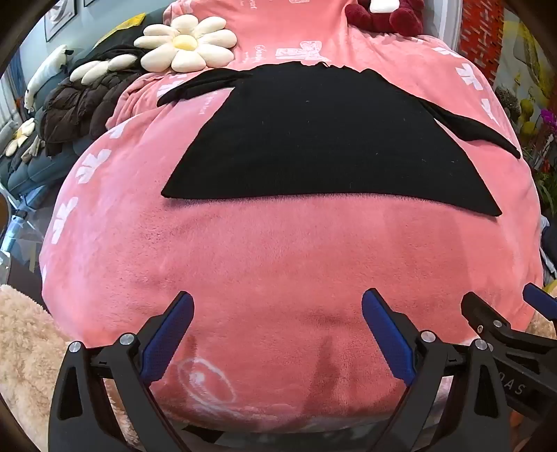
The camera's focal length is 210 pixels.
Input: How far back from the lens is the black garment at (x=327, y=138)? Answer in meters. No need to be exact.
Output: approximately 0.23m
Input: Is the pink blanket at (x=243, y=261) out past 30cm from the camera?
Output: no
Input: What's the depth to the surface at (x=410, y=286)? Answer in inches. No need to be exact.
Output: approximately 6in
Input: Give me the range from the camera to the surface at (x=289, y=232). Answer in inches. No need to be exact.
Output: approximately 7in
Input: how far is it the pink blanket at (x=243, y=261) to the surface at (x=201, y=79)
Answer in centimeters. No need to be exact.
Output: approximately 49cm
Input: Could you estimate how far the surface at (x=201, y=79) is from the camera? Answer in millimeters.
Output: approximately 400mm
